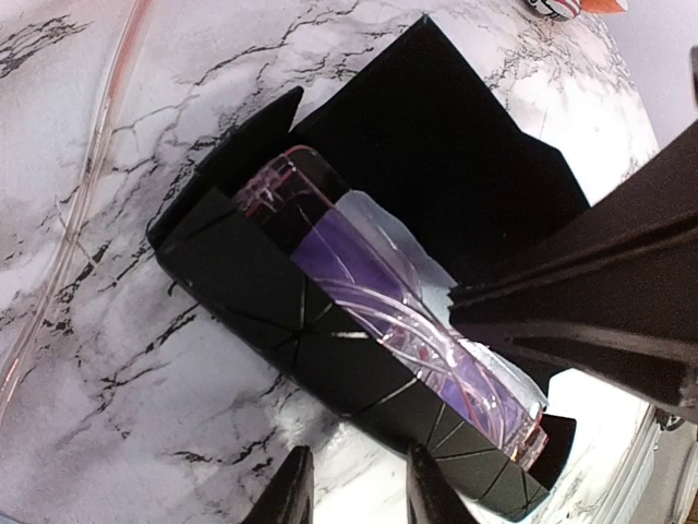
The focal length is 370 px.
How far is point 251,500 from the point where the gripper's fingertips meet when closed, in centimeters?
3.7

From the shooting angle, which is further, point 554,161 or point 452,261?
point 452,261

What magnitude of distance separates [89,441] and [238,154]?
85 millimetres

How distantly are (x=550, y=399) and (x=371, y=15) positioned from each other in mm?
205

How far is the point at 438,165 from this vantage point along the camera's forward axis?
106mm

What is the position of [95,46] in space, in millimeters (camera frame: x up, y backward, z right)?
(69, -80, -80)

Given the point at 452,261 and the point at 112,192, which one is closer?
the point at 112,192

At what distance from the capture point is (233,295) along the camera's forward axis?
72mm

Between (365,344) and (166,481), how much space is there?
0.07 meters

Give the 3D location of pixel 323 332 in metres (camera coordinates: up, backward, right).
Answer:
(-0.013, -0.078, -0.007)

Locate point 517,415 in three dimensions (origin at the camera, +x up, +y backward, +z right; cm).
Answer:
(-5.6, -12.5, 6.2)

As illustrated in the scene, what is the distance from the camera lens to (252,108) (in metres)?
0.10

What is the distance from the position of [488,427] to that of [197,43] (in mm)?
161

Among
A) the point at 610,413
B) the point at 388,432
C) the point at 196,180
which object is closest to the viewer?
the point at 196,180

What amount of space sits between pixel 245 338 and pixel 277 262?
0.060 feet

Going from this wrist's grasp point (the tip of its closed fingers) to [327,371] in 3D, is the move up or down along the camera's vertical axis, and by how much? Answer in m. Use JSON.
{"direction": "up", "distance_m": 0.030}

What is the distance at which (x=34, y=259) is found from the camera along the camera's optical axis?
71mm

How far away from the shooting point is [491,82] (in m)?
0.17

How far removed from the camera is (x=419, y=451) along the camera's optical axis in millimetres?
85

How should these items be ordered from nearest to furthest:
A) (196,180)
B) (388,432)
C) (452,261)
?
(196,180) < (388,432) < (452,261)

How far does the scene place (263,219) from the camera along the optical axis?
0.290ft

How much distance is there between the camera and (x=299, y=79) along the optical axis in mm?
114

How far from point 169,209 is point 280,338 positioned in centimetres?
3.6

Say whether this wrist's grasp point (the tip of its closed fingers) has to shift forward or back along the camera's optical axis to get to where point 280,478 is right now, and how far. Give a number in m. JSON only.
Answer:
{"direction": "back", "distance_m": 0.019}

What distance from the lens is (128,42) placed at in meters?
0.09

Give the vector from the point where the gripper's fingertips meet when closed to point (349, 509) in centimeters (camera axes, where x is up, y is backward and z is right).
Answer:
(-2.9, -1.6, -0.3)

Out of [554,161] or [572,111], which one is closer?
[554,161]
